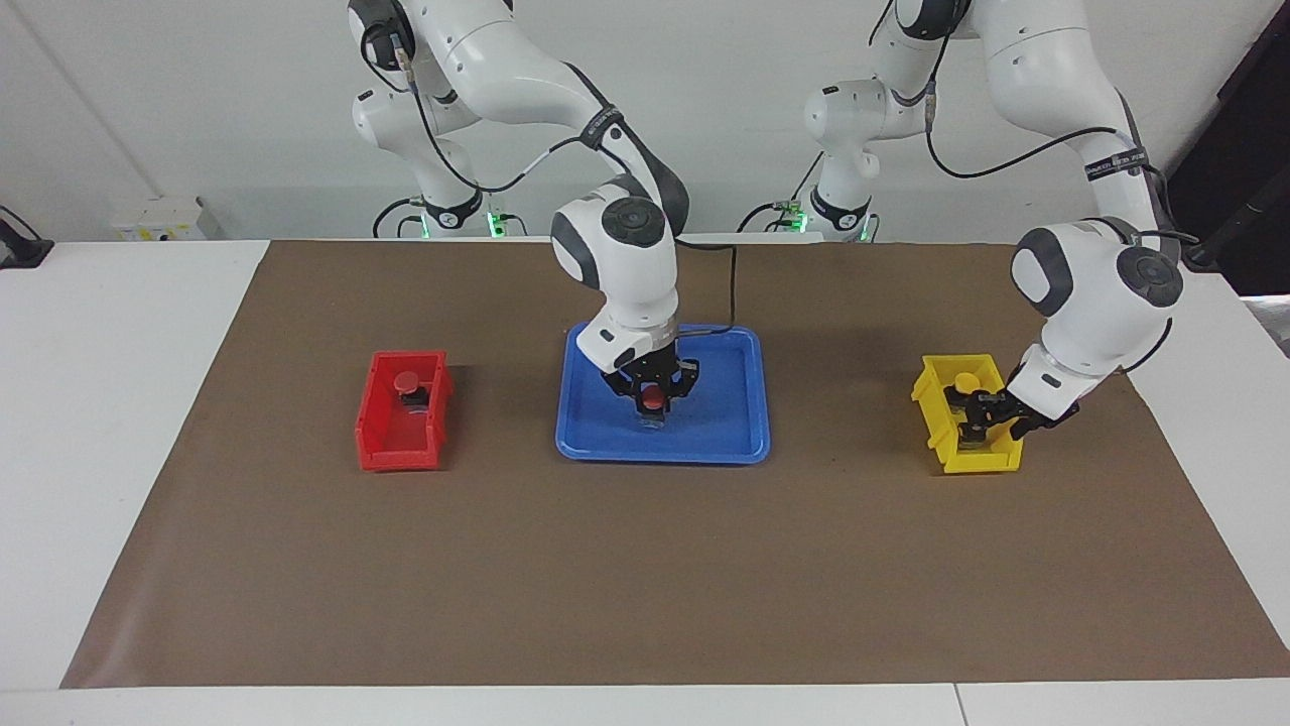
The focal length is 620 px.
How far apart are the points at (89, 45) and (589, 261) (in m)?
1.629
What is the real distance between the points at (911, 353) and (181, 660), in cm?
117.3
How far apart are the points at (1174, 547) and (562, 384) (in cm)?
94.9
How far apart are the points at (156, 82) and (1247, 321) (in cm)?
249.8
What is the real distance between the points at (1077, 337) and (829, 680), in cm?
50.9
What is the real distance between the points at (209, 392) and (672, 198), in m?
0.839
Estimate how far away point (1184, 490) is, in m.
0.959
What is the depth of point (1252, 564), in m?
0.899
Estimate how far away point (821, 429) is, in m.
1.009
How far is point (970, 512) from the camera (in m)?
0.924
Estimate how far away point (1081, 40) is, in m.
0.703
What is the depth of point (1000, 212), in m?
2.043
